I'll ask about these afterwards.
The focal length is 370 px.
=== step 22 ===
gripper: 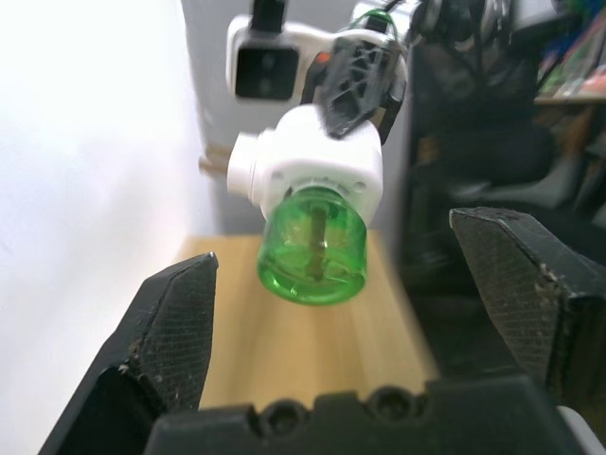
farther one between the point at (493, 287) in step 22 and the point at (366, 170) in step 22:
the point at (366, 170) in step 22
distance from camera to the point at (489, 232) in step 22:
0.08 meters
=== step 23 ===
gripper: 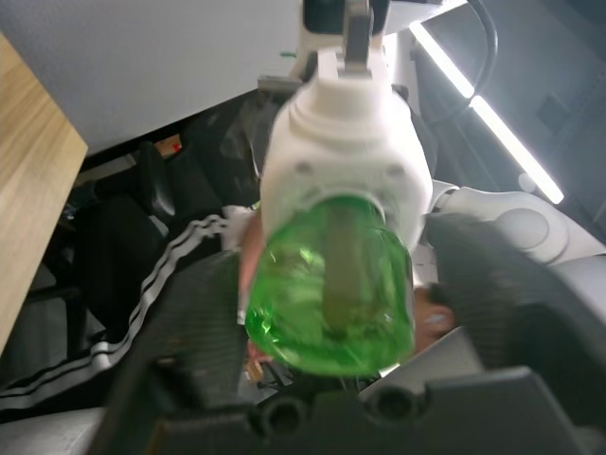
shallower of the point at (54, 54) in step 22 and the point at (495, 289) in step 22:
the point at (495, 289) in step 22
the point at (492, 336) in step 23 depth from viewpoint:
0.08 meters
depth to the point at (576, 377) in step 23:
0.06 meters
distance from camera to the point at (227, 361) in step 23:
0.08 meters
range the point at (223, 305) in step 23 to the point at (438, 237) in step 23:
0.06 meters
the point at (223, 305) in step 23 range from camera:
0.09 meters
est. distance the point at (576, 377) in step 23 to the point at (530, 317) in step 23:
0.01 meters
